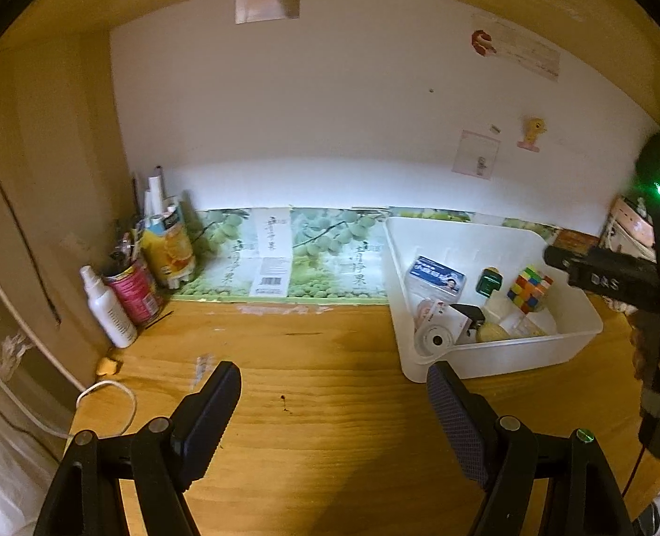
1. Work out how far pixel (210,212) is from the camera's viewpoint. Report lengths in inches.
Its depth is about 17.2 in.
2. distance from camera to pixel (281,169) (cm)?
Maybe 39.9 cm.
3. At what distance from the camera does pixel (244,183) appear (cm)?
Its depth is about 41.1 cm.
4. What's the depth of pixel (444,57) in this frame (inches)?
About 11.4 in from the camera.
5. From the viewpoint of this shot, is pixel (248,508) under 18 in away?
Yep.
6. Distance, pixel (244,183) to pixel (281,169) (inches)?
Roughly 2.4 in in a straight line.
